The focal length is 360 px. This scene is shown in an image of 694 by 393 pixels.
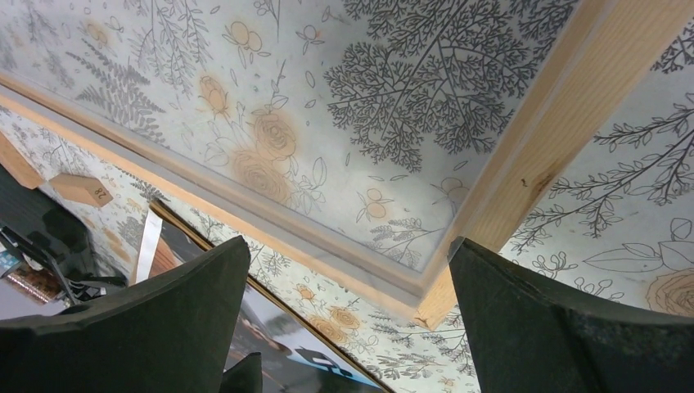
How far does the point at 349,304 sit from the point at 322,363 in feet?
0.468

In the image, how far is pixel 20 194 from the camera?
1.415 feet

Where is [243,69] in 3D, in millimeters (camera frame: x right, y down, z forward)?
(-51, -62, 167)

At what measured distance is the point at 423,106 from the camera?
13.9 centimetres

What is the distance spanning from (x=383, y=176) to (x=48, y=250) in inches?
18.30

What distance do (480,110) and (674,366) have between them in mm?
98

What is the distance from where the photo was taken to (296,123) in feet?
0.572

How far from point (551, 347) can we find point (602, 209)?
0.085 meters

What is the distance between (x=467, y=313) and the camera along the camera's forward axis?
0.413 ft

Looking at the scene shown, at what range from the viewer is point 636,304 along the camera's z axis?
0.154 meters

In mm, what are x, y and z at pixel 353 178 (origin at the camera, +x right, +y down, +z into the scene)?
(1, -11, 182)

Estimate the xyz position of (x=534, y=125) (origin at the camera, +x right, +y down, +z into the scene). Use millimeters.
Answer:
(57, -23, 109)

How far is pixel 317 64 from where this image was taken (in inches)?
5.80

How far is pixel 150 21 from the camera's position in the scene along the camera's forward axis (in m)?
0.174

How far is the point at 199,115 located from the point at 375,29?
0.125 meters

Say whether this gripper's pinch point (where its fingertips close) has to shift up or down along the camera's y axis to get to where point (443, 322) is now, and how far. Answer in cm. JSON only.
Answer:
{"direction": "down", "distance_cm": 6.1}

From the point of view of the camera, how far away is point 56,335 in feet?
0.173

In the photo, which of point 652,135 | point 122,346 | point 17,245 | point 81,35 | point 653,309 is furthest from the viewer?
point 17,245

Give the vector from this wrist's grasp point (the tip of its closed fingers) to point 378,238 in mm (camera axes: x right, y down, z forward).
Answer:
(17, 4, 55)

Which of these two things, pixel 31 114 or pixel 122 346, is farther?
pixel 31 114

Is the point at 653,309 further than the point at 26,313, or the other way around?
the point at 26,313

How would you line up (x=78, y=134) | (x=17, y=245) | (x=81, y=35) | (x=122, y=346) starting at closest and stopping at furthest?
(x=122, y=346) → (x=81, y=35) → (x=78, y=134) → (x=17, y=245)

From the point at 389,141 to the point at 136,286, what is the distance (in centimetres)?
11.0

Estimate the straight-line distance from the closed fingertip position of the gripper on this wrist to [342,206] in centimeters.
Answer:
5.3

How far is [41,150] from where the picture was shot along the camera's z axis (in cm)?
35.5

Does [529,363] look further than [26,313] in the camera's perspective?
No

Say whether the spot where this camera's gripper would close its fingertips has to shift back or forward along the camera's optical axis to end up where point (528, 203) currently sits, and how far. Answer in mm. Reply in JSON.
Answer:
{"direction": "back", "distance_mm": 28}
